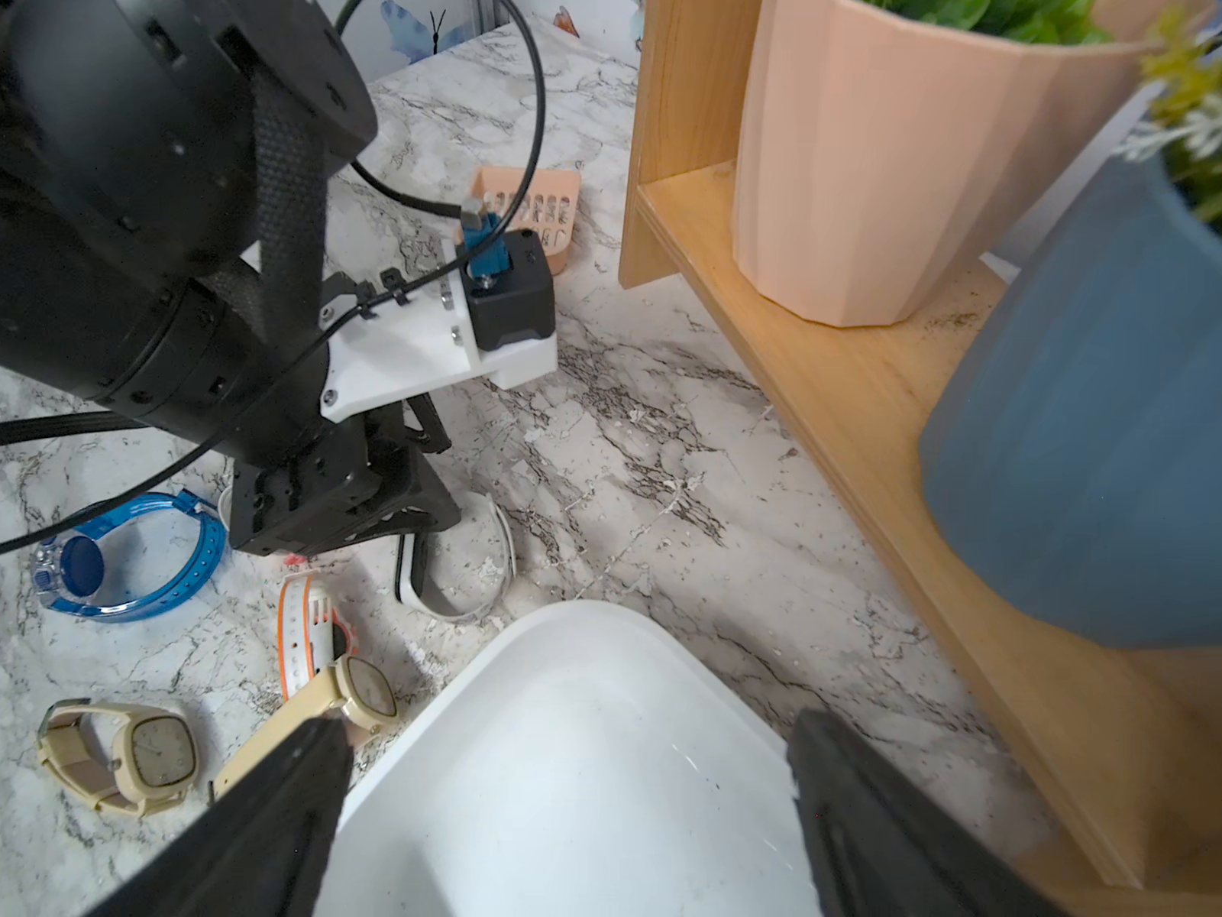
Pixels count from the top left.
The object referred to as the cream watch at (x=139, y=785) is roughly 6.9 cm long.
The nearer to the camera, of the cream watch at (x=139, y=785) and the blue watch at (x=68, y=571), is the cream watch.
